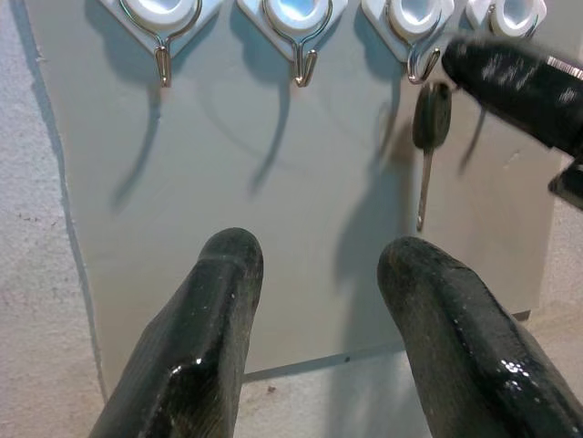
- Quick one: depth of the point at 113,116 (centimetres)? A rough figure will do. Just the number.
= 17
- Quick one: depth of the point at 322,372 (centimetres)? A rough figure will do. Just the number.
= 25
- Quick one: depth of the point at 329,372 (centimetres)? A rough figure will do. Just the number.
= 26
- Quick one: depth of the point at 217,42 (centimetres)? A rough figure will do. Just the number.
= 18
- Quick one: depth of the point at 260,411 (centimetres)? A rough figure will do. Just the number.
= 25
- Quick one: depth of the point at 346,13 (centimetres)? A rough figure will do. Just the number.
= 19
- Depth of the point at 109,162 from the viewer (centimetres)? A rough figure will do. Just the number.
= 18
